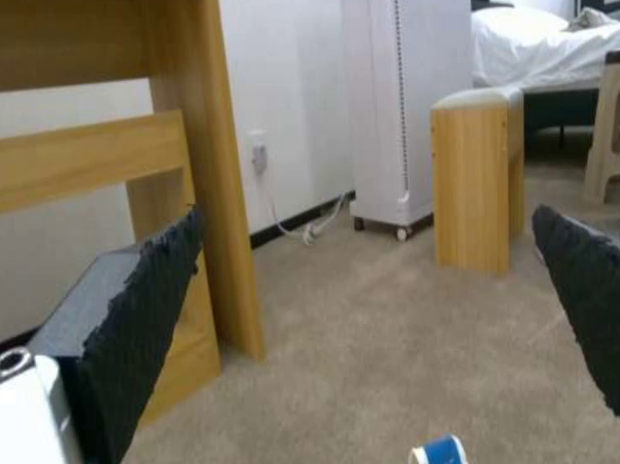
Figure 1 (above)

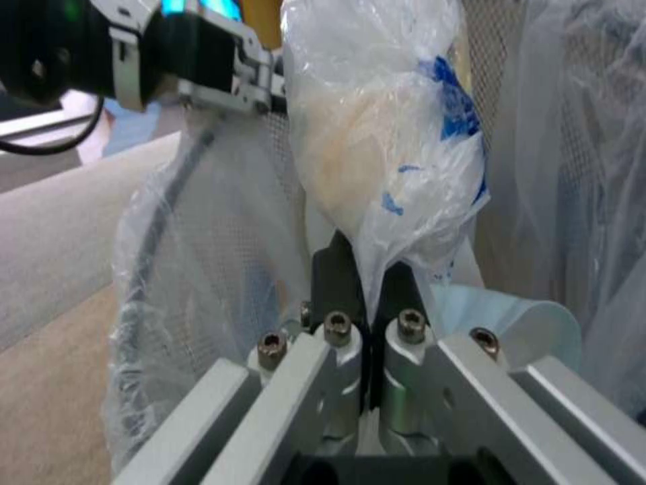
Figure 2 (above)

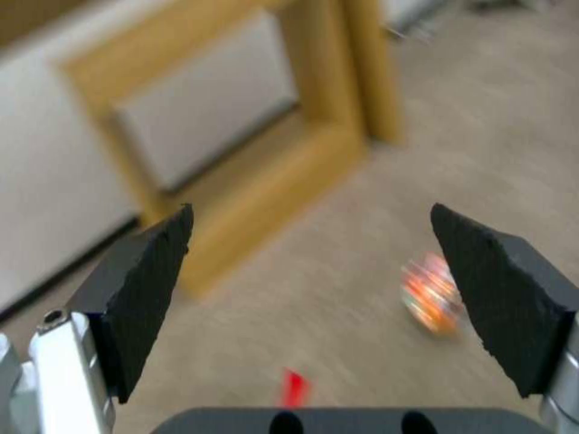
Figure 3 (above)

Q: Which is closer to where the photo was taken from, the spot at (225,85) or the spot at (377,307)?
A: the spot at (377,307)
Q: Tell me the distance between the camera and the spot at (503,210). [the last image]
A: 0.536 metres
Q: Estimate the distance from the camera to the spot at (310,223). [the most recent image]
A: 0.755 metres
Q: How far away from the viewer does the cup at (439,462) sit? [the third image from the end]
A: 0.601 metres
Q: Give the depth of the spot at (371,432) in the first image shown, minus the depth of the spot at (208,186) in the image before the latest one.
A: 0.529 metres
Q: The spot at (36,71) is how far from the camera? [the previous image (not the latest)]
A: 0.169 metres
